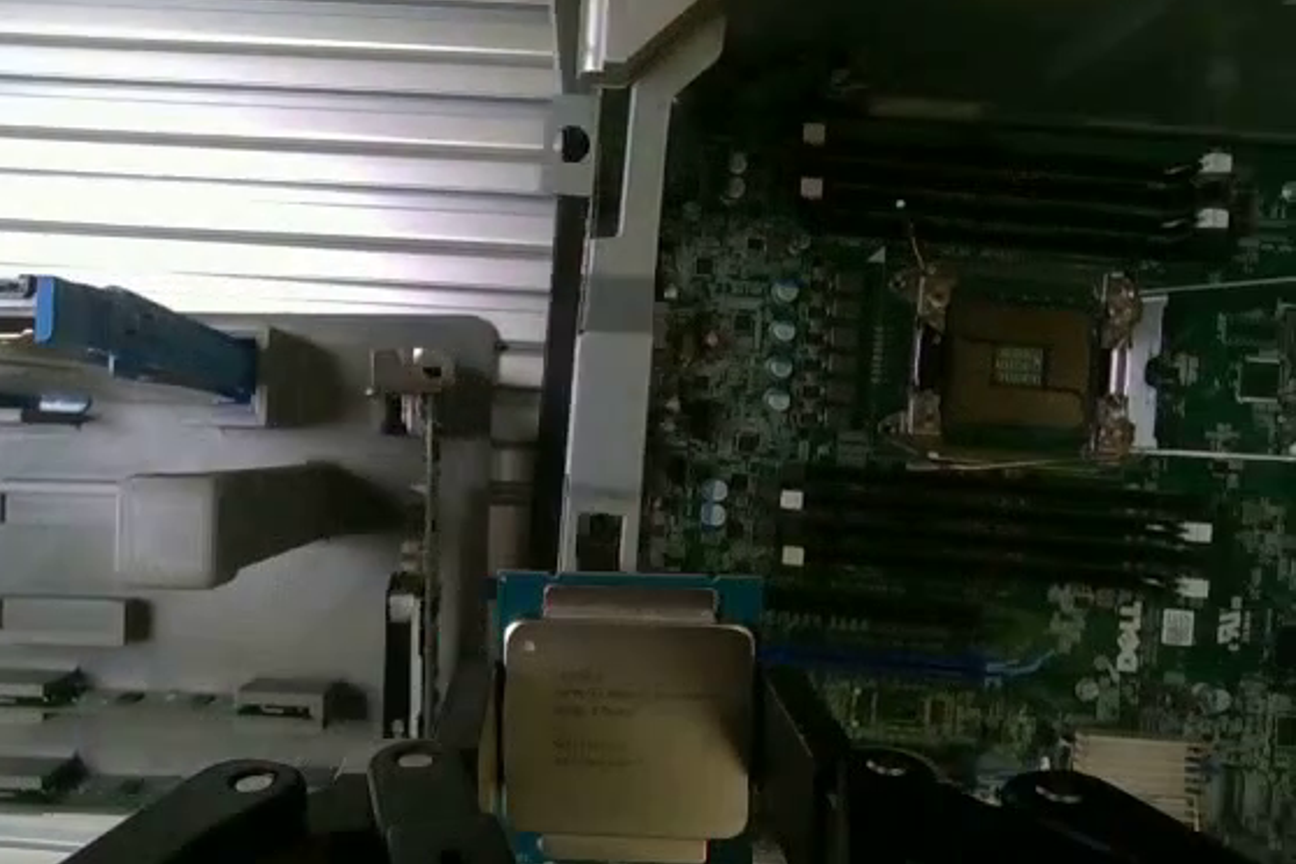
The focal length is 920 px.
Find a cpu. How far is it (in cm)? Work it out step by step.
Position in the image: (628, 735)
Endpoints: (622, 862), (628, 576)
Span in pixels = sqrt((628 - 622)^2 + (862 - 576)^2) = 286 px
Real span ≈ 4.3 cm
Distance from the camera = focal length * real span / span in pixels = 920 * 4.3 / 286 = 13.8 cm
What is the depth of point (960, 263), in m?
0.351
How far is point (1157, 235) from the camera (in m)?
0.346
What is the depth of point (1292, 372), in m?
0.347
